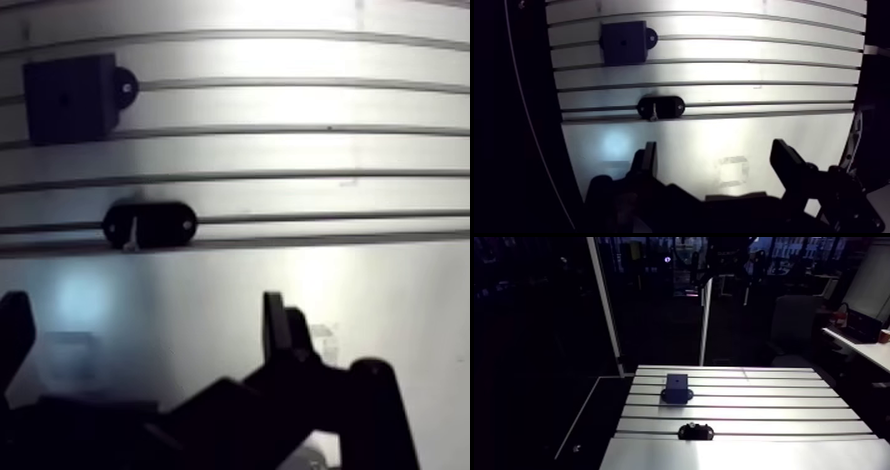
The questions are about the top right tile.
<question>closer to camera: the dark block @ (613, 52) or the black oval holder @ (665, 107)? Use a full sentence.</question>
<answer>Of the dark block @ (613, 52) and the black oval holder @ (665, 107), the one in front from the camera's view is the dark block.</answer>
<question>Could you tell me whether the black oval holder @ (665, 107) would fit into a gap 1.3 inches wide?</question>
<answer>No.</answer>
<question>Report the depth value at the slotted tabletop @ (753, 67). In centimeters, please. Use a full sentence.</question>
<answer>The range from the camera to the slotted tabletop @ (753, 67) is 49.6 centimeters.</answer>
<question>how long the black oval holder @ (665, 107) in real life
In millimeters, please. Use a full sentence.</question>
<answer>A ruler laid along the black oval holder @ (665, 107) would read about 106 millimeters.</answer>
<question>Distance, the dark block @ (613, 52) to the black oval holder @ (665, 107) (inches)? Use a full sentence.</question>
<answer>The straight-line distance between the dark block @ (613, 52) and the black oval holder @ (665, 107) is 6.7 inches.</answer>
